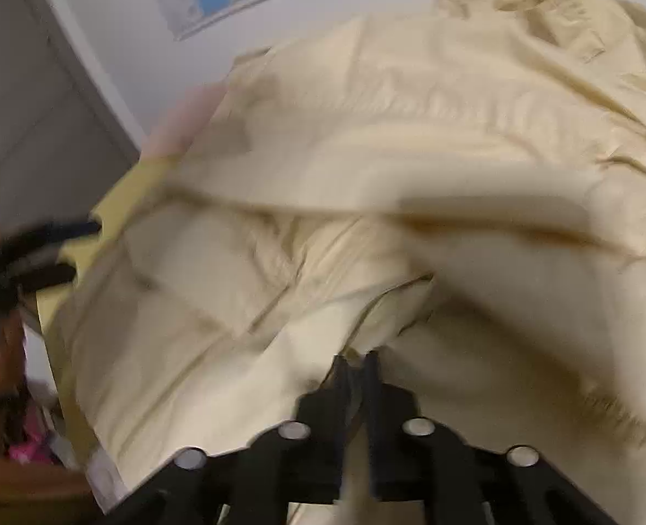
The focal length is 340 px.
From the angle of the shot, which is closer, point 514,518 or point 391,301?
point 514,518

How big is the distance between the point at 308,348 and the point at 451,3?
0.388 m

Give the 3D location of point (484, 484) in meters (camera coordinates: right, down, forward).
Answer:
(0.036, 0.050, 0.058)

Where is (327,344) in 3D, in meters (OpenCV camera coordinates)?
(0.001, 0.030, 0.123)

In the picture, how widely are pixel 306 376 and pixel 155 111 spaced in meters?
1.205

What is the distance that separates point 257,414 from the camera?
12.1 centimetres

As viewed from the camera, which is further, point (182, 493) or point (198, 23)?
point (198, 23)

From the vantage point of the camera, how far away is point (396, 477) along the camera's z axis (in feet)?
0.206

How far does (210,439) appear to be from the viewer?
12.2 centimetres

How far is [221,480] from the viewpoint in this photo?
0.064m

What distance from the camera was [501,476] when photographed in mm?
58

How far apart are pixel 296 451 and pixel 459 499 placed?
38 mm

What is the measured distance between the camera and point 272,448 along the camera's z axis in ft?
0.226

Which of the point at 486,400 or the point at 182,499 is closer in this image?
the point at 182,499

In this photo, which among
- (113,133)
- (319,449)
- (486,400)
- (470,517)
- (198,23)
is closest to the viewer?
(470,517)

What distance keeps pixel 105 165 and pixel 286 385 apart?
1463 millimetres

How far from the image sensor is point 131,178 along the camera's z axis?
41.3cm

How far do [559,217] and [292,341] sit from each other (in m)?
0.116

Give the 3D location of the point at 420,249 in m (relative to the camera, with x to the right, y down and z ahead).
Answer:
(0.041, -0.006, 0.137)

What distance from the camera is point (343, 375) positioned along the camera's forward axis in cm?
10.3

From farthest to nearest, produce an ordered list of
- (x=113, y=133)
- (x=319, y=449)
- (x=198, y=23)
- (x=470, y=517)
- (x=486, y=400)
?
1. (x=113, y=133)
2. (x=198, y=23)
3. (x=486, y=400)
4. (x=319, y=449)
5. (x=470, y=517)

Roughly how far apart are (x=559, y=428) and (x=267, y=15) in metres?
0.619

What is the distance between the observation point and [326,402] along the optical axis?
0.090 metres
